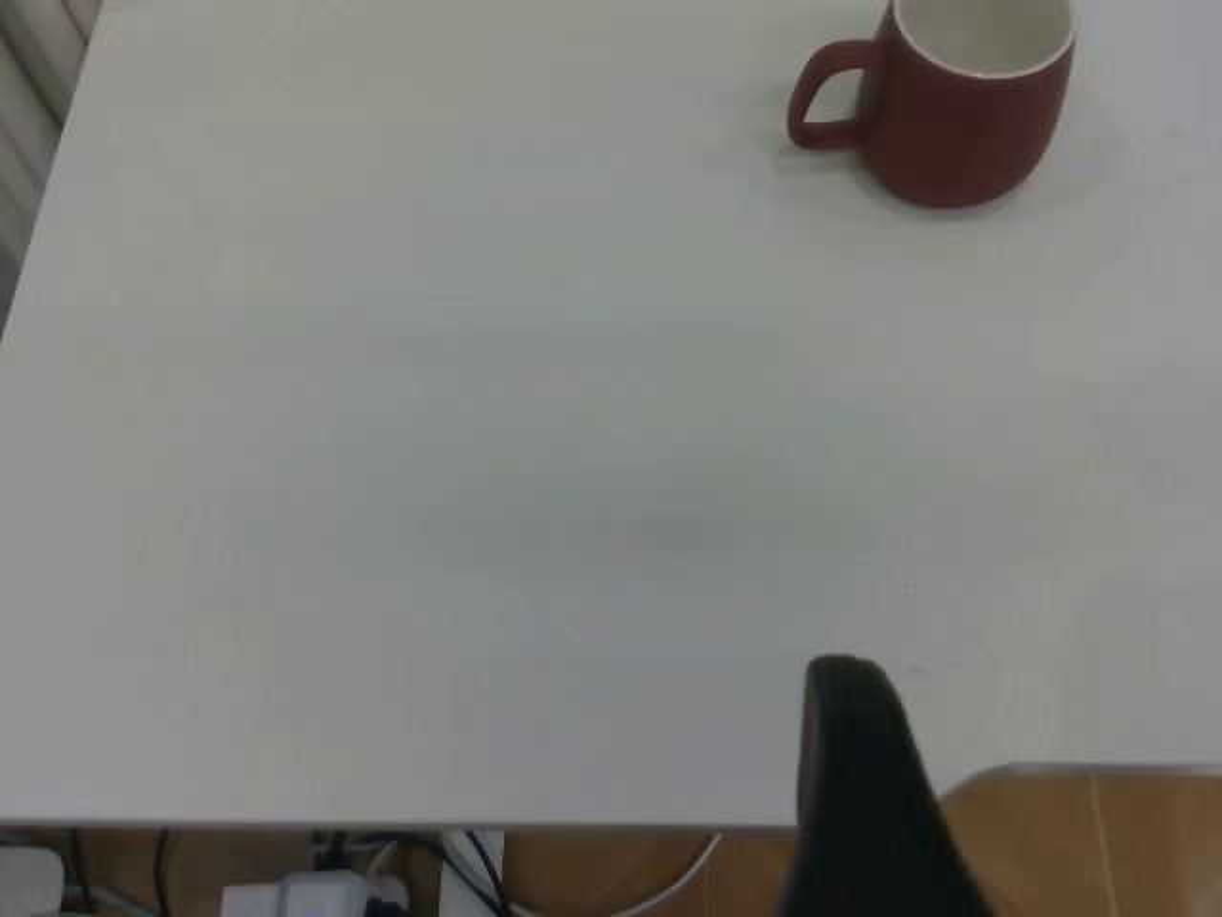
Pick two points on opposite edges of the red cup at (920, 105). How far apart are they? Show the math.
Real size ~ 12.1 cm
Edges: (789, 105), (1062, 105)
Size in pixels = 1062 - 789 = 273 px
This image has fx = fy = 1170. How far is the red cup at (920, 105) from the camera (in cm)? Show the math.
Distance = focal length * real size / size in pixels = 1170 * 12.1 / 273 = 51.9 cm
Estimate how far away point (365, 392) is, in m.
0.544
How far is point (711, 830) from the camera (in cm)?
46.0
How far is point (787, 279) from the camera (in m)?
0.563
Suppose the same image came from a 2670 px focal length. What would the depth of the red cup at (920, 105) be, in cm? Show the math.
Distance = focal length * real size / size in pixels = 2670 * 12.1 / 273 = 118.3 cm
